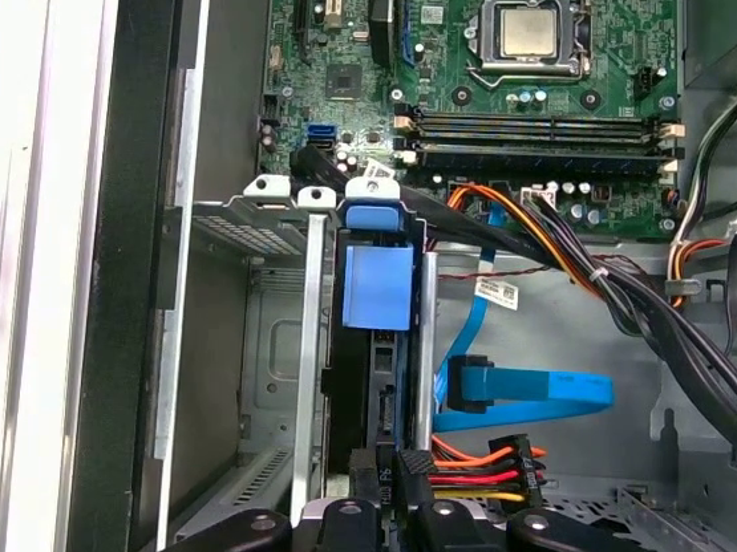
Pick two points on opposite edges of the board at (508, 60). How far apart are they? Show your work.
Actual size ≈ 24.5 cm
Opposite edges: (267, 60), (676, 60)
Size in pixels = 676 − 267 = 409 px
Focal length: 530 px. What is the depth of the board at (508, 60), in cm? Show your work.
Distance = focal length × actual size ÷ size in pixels = 530 × 24.5 ÷ 409 = 31.7 cm
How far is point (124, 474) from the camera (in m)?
0.15
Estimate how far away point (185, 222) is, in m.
0.16
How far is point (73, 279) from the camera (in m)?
0.34
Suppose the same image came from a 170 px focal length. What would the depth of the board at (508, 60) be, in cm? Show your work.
Distance = focal length × actual size ÷ size in pixels = 170 × 24.5 ÷ 409 = 10.2 cm
